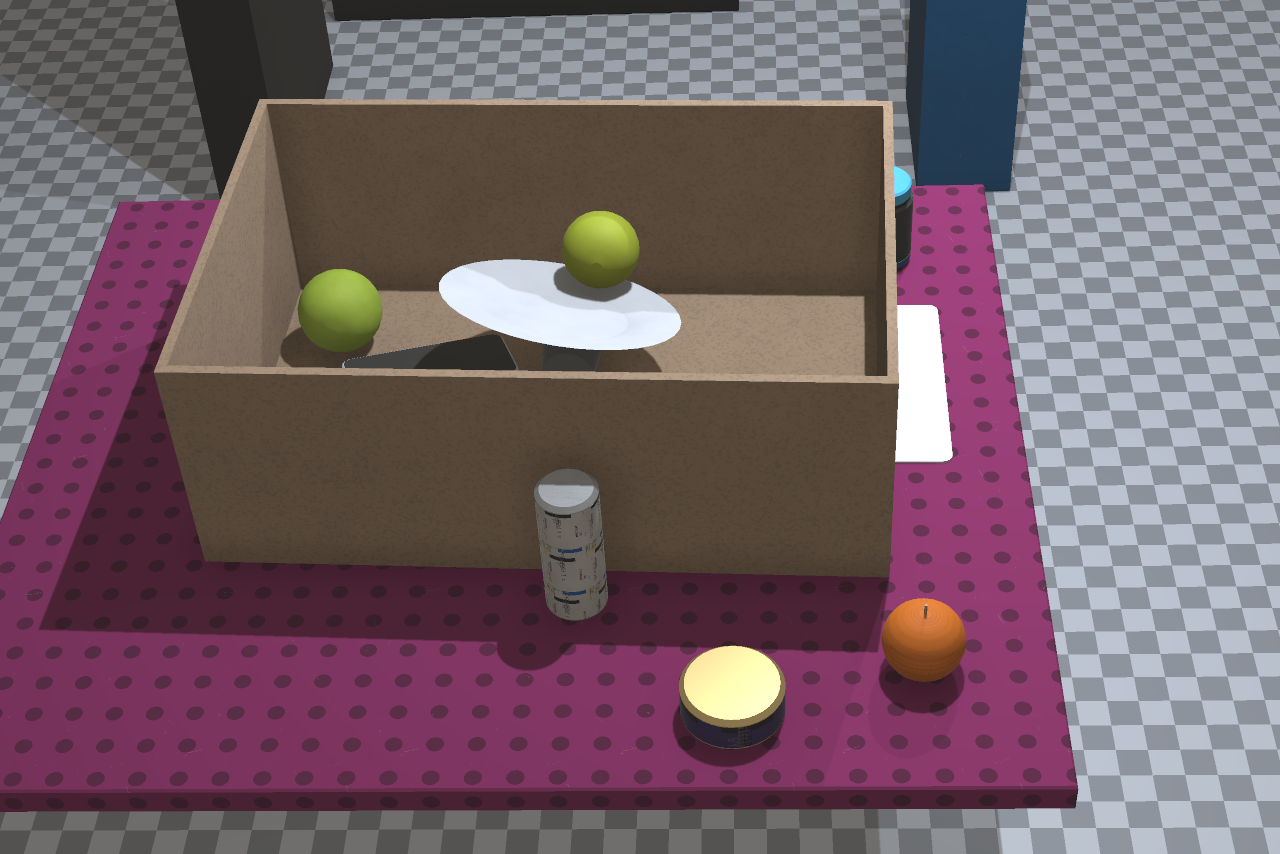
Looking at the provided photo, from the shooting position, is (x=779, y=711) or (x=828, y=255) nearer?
(x=779, y=711)

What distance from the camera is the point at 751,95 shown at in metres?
3.49

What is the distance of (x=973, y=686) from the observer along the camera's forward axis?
65.52 inches

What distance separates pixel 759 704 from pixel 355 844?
2.961 ft

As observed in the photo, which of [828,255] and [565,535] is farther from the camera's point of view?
[828,255]

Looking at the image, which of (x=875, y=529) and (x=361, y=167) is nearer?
(x=875, y=529)

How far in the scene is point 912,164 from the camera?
3315 mm

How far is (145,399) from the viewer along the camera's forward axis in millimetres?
1979

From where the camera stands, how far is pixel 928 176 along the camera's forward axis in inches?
127.17

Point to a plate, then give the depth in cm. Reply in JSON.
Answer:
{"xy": [558, 306], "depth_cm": 190.8}

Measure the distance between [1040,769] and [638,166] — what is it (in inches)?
27.85

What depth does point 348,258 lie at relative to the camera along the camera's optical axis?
2071 mm

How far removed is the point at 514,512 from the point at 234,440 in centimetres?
24.1

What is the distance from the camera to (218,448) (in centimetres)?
171.7

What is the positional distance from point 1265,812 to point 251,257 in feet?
4.27

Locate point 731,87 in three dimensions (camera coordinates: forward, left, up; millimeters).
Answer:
(3508, -156, 580)

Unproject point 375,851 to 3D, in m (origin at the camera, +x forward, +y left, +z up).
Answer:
(2.360, 0.304, -0.488)

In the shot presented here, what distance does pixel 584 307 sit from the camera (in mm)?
1917
